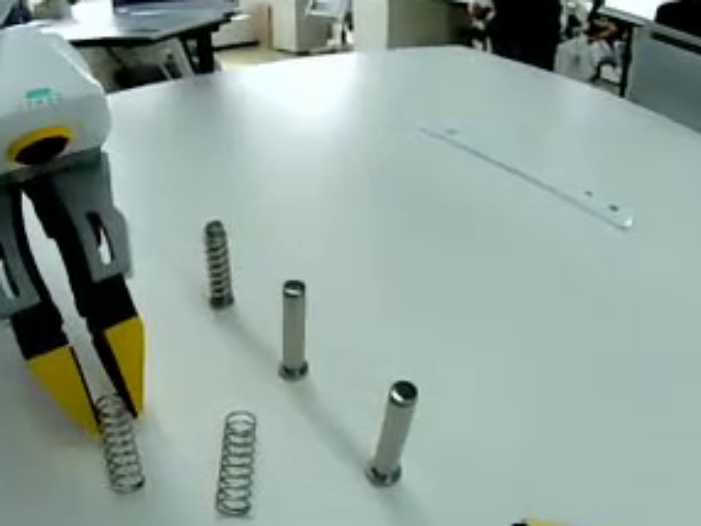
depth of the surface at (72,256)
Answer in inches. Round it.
Looks like 9in.

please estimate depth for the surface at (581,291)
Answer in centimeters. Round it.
Roughly 37cm.

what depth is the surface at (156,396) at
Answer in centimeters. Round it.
It's about 26cm away.

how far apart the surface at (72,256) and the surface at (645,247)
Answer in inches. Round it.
I get 18in.

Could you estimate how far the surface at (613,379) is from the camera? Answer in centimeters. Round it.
I'd estimate 30cm.

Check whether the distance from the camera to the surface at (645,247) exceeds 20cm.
Yes.

